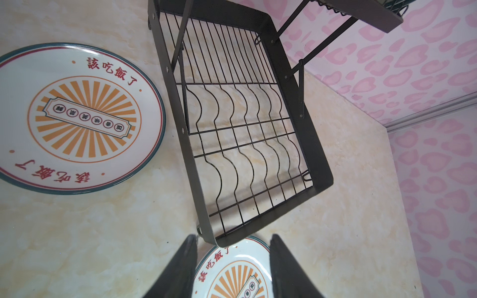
how far to the sunburst plate at (232, 274) from gripper tips in each direction
[inches]

Head 0.0 inches left, 8.1 inches down and 3.7 inches forward.

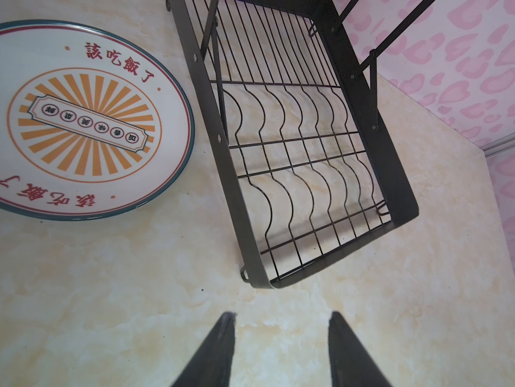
how far to the sixth plate at (74, 120) from gripper tips in each direction
[inches]

Head 8.3 inches left, 2.0 inches up and 6.8 inches forward.

